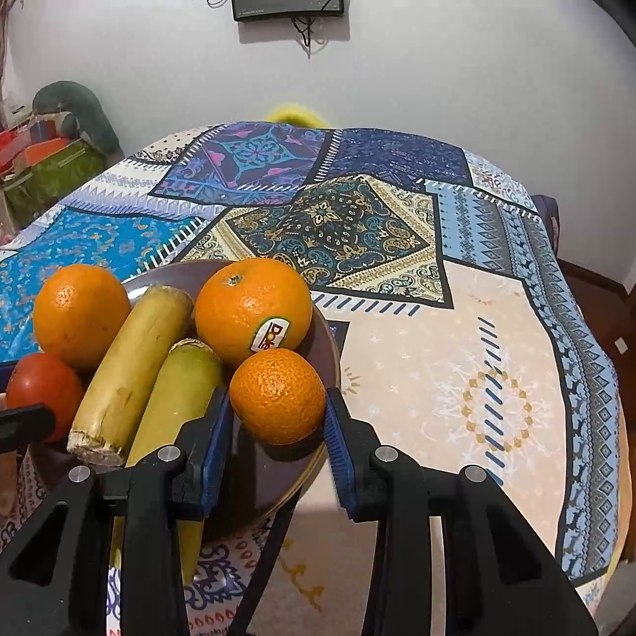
I'm curious how wide the orange at pixel (276, 392) is.
About 3.1 cm.
Give me the direct distance from the tomato at pixel (39, 378) to the patchwork-patterned cloth at pixel (472, 356).
About 24.9 cm.
Let me know the depth of the patchwork-patterned cloth at pixel (472, 356).
About 16.3 cm.
the depth at the orange at pixel (276, 392)?
About 9.9 cm.
